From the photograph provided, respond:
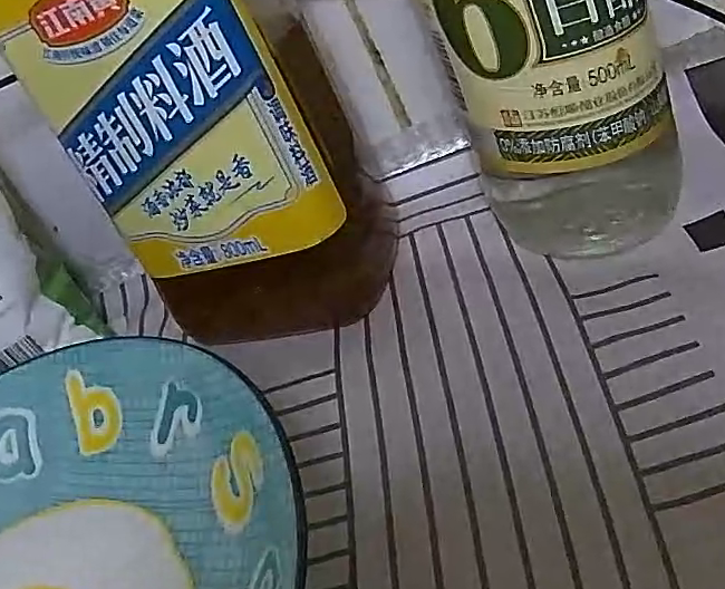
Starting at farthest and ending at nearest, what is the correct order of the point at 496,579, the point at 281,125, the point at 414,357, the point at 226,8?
the point at 414,357 > the point at 281,125 > the point at 226,8 > the point at 496,579

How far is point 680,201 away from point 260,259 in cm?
13.9

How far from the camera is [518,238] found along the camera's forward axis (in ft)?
0.884

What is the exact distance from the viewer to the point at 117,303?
32.8cm

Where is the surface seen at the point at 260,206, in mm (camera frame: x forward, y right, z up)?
(241, -29, 26)

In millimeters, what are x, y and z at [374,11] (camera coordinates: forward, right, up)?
(289, 6, 102)

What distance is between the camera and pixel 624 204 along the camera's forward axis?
24.5cm

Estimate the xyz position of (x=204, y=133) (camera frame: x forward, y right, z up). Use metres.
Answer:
(0.226, -0.042, 0.045)

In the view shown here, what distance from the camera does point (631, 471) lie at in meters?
0.195

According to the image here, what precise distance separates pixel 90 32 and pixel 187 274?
87mm

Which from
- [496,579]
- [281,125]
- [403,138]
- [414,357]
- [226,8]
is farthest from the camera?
[403,138]

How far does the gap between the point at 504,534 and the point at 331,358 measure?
8.9 centimetres

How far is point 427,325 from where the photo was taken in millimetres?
258

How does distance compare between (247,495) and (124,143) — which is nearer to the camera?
(247,495)

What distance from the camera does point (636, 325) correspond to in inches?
9.02

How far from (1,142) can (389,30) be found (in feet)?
0.489

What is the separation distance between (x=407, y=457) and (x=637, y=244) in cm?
10.1

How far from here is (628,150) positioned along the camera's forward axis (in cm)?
23.3

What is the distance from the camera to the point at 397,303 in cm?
27.0

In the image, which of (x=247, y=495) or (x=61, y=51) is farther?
(x=61, y=51)

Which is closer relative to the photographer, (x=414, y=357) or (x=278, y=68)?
(x=278, y=68)

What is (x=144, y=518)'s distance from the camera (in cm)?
20.5

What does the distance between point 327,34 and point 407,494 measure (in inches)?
6.63
